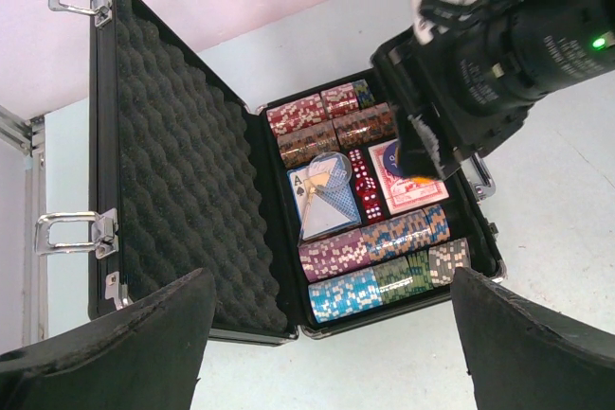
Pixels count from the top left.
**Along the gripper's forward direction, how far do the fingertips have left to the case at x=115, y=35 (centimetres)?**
Something like 22.6 centimetres.

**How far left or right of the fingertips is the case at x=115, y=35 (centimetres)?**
For the case at x=115, y=35: 16.5 centimetres left.

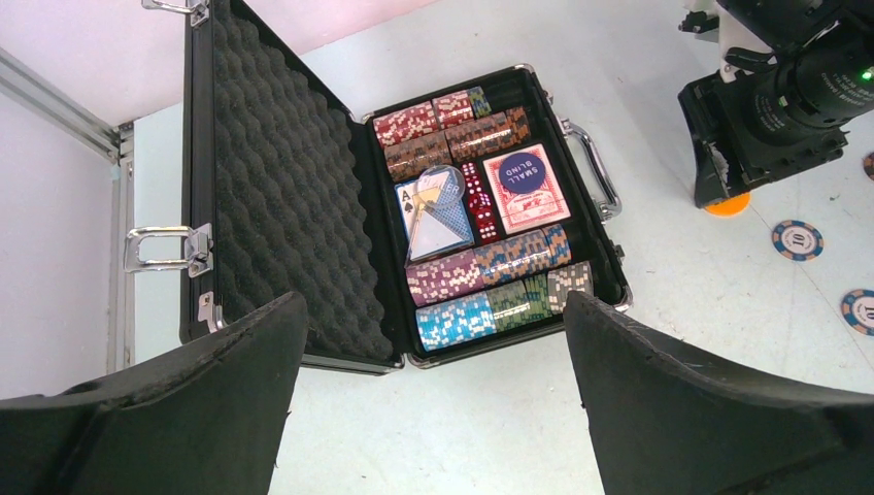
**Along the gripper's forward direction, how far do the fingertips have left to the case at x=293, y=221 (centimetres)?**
Something like 14.7 centimetres.

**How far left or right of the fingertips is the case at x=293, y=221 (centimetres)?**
For the case at x=293, y=221: 10.8 centimetres left.

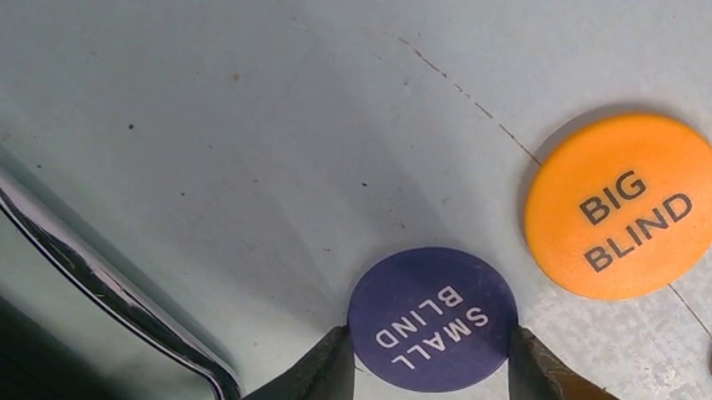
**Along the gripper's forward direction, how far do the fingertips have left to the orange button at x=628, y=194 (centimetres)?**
Something like 1.4 centimetres.

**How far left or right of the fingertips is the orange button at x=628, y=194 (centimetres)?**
For the orange button at x=628, y=194: 4.7 centimetres right.

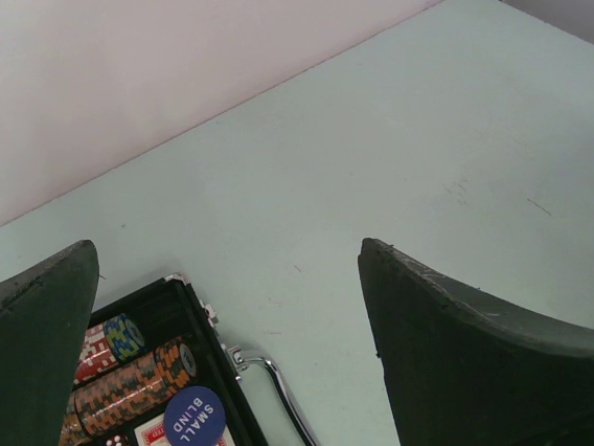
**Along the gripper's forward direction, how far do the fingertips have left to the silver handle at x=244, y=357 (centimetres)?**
Something like 5.5 centimetres.

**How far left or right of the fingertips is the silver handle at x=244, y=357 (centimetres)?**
For the silver handle at x=244, y=357: 1.2 centimetres right.

